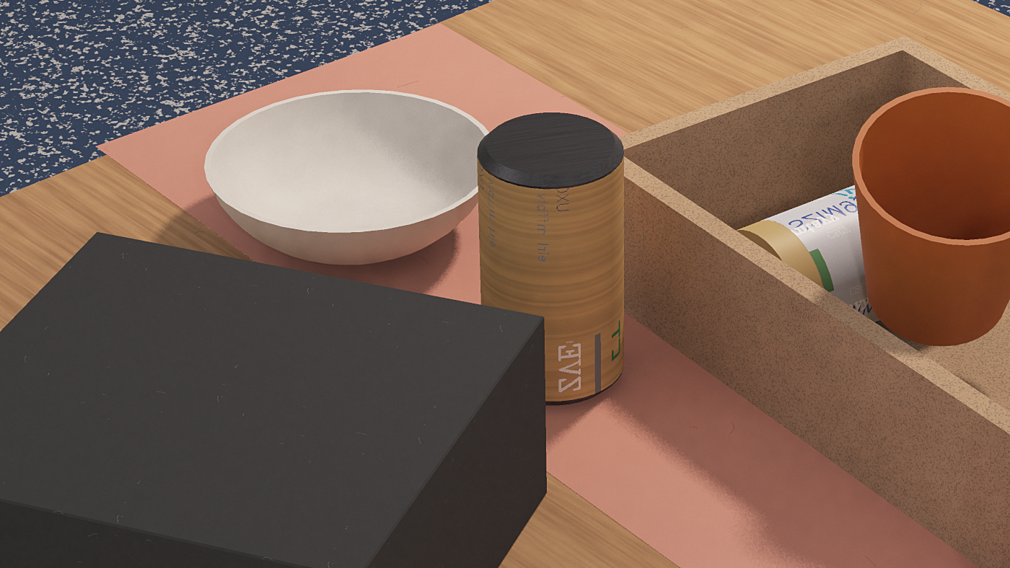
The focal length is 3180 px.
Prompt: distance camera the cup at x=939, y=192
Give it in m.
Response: 1.46 meters.

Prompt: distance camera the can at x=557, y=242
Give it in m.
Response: 1.41 meters.

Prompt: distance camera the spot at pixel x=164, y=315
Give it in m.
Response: 1.36 meters.

